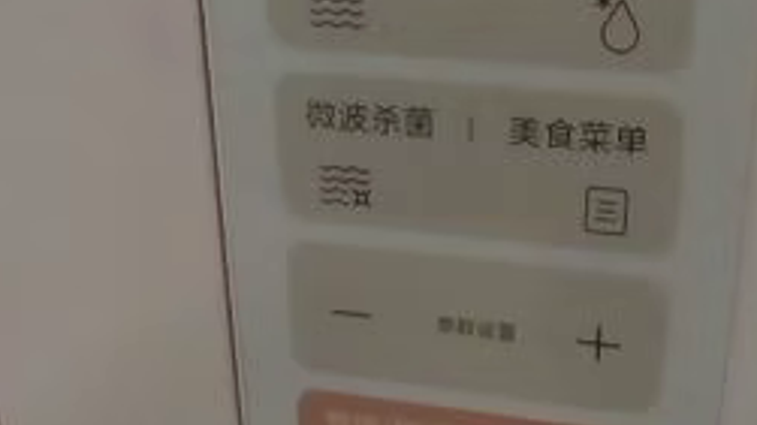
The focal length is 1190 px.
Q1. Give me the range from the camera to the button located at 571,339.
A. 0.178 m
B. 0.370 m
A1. A

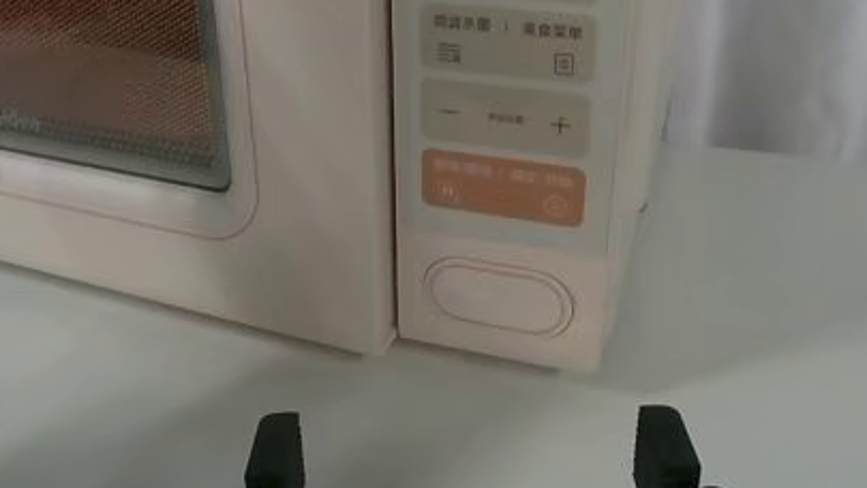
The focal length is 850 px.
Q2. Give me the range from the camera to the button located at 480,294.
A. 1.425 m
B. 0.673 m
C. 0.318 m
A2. C

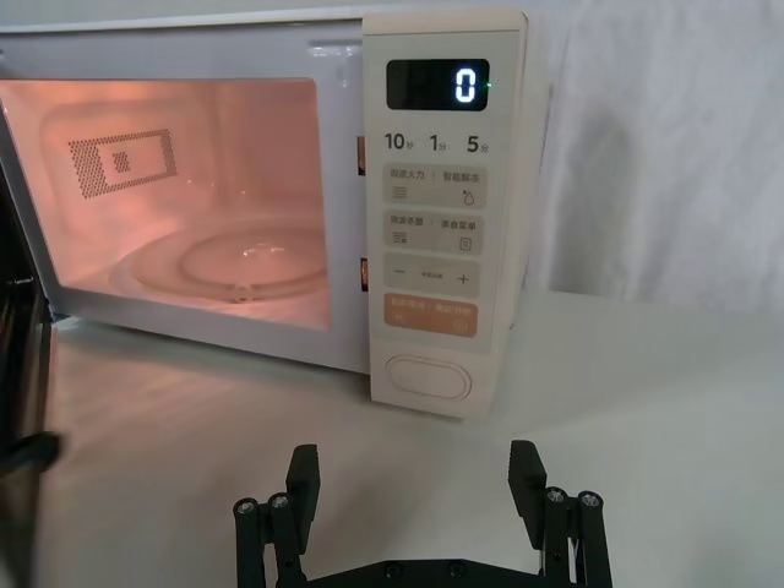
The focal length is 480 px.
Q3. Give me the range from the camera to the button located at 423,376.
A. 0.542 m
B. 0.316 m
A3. B

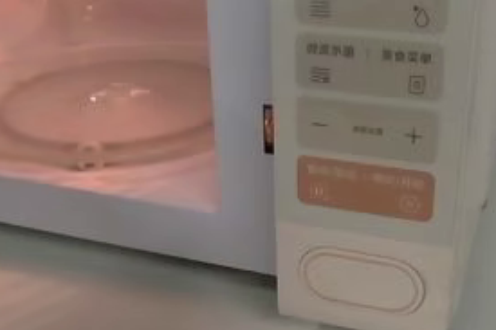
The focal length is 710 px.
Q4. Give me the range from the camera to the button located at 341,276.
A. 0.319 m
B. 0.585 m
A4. A

